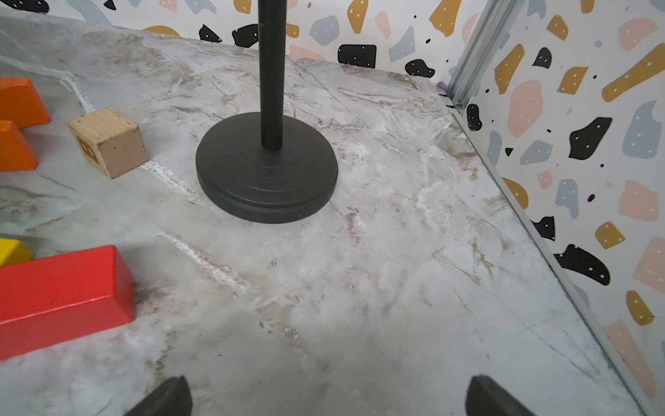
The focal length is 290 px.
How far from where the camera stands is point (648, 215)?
0.811 feet

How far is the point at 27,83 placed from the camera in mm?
208

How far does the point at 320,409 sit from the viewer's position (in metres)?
0.141

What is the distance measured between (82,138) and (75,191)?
3.3cm

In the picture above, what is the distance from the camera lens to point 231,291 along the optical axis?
17.1cm

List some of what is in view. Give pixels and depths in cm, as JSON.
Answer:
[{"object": "wood cube", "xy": [108, 142], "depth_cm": 19.2}, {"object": "red block", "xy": [37, 299], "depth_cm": 12.2}, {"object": "mic stand", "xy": [267, 168], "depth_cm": 21.4}]

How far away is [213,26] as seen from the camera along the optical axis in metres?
0.384

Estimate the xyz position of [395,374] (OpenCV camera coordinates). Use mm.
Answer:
(36, 88, 159)

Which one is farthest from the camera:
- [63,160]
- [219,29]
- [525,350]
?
[219,29]

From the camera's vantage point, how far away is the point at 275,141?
222mm

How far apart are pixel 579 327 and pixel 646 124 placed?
178mm

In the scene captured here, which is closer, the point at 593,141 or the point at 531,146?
the point at 593,141

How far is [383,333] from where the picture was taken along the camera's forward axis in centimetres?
17.4

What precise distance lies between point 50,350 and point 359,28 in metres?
0.431

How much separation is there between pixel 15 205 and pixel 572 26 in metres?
0.506

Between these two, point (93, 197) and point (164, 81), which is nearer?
point (93, 197)

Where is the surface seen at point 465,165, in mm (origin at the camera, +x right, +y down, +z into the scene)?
(140, -41, 312)

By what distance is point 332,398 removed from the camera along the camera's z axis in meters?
0.145
